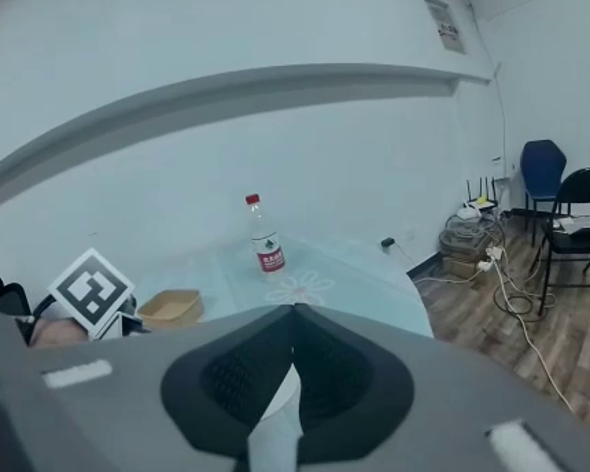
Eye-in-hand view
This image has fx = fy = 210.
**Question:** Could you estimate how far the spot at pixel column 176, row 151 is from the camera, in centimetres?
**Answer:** 83.2

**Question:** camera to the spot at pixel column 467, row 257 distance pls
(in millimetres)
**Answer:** 1263

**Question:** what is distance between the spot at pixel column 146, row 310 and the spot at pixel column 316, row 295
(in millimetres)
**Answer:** 428

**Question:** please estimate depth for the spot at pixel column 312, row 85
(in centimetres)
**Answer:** 94.3

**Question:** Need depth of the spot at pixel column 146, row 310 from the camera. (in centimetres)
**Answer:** 45.9

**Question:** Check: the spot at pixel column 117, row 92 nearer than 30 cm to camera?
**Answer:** no

